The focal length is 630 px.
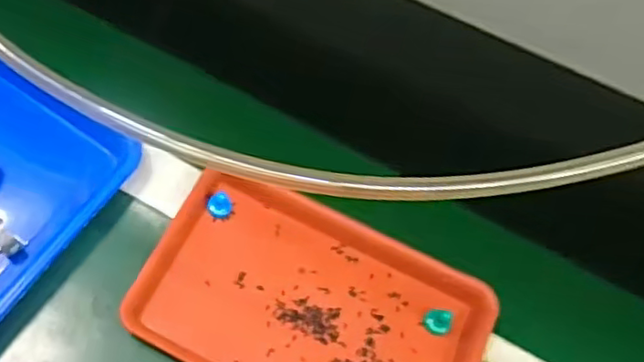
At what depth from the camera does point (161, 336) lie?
437 mm

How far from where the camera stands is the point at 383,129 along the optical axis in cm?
66.9

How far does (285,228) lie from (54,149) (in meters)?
0.22

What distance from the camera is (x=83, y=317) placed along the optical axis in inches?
17.22

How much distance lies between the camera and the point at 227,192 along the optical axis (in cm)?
50.3

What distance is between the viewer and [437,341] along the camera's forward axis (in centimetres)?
49.0

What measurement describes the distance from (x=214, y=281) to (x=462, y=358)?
0.18 meters

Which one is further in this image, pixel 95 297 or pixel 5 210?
pixel 5 210

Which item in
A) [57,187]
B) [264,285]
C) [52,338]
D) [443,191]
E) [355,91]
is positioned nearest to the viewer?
[443,191]

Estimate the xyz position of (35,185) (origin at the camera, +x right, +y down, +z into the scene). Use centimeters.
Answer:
(-25.6, 0.3, 52.8)

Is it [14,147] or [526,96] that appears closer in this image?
[14,147]

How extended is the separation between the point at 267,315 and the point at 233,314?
0.084 ft

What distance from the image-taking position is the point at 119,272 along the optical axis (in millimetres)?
463

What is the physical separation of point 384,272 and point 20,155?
12.77 inches

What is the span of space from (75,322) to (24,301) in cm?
4.5

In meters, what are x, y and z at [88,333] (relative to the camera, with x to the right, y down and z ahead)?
(-0.169, 0.111, 0.431)

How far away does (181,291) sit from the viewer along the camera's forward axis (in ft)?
1.50

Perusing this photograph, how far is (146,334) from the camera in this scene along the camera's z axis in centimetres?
43.5

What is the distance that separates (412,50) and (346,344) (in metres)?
0.30

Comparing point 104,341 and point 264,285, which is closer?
point 104,341

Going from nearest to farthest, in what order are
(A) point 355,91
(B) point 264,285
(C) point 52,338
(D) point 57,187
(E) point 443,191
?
(E) point 443,191, (C) point 52,338, (B) point 264,285, (D) point 57,187, (A) point 355,91

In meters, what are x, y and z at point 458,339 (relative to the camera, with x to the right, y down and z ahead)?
(0.096, 0.117, 0.494)

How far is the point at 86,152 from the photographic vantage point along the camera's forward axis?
54.5 cm
